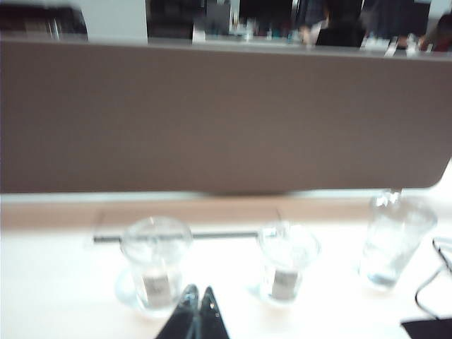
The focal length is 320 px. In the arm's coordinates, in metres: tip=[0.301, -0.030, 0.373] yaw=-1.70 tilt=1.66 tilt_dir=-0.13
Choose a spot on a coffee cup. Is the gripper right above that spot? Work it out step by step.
Coffee cup: pixel (286, 265)
Where the gripper would land: below the image
Error right in the image ≈ 0.089 m
Error up in the image ≈ 0.277 m
Image right, in the arm's axes = (cos(yaw), sin(yaw)) = (cos(-1.70), sin(-1.70)) = (-0.129, -0.992)
Image up, in the arm's axes = (-sin(yaw), cos(yaw)) = (0.992, -0.129)
Move = error right * image right + error up * image up = 0.089 * (-0.129, -0.992) + 0.277 * (0.992, -0.129) = (0.263, -0.124) m
Goal = tip + move = (0.301, -0.030) + (0.263, -0.124) = (0.564, -0.154) m
Distance to move = sqrt(0.263^2 + (-0.124)^2) = 0.291 m
Lined up (within 0.02 m)? 0.291 >= 0.02, so no
